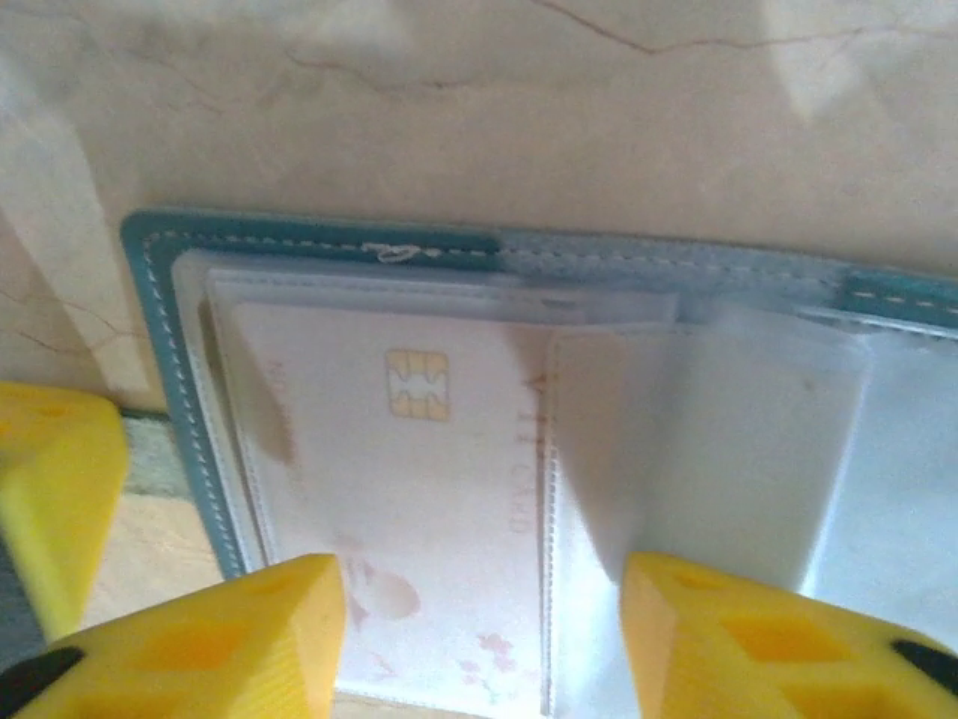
Along the line the hand is pointing, how far ahead of the fingertips does the open holder at (166, 300) lie? Round it. Say it as you would aloud.
Two centimetres
Which way should I jog the tool to line it up with the open holder at (166, 300), left or right?
Left
Give the distance from the end effector fingertips to the pink card at (406, 496). Round it. Say it as you would aloud.
Two centimetres
